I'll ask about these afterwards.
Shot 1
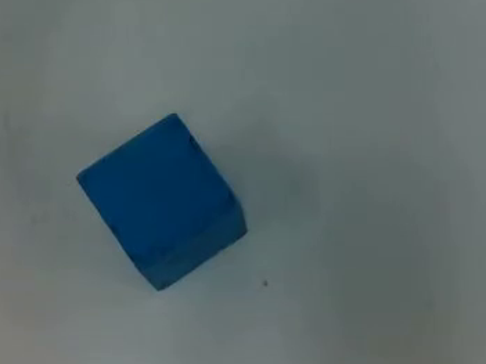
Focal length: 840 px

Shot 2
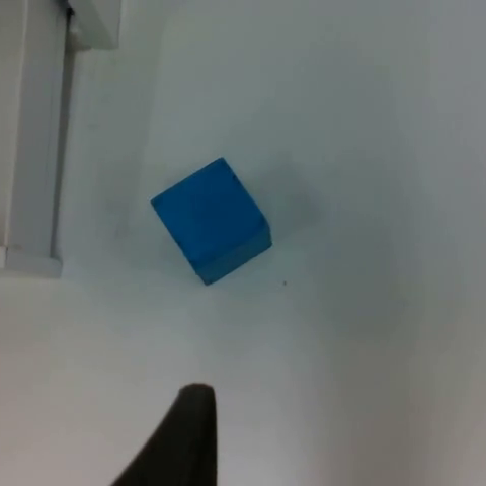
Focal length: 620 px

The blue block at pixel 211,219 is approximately 4.9 centimetres in width.
